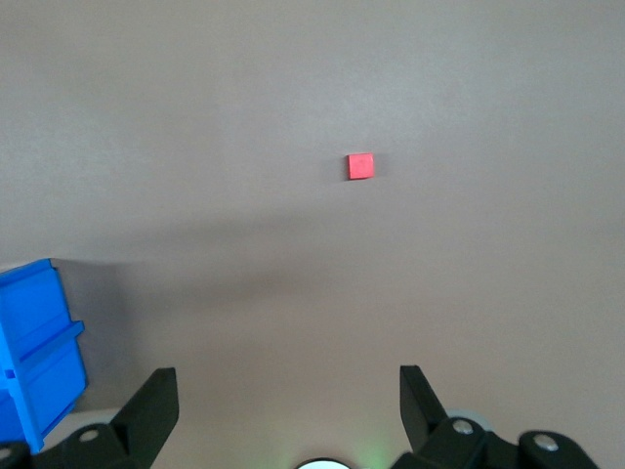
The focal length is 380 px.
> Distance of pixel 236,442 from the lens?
Depth: 694 millimetres.
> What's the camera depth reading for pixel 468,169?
Looks like 589 millimetres.
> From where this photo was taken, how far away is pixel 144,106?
Approximately 575 millimetres.
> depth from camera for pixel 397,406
It's about 675 millimetres away.
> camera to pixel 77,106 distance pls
About 576 millimetres.
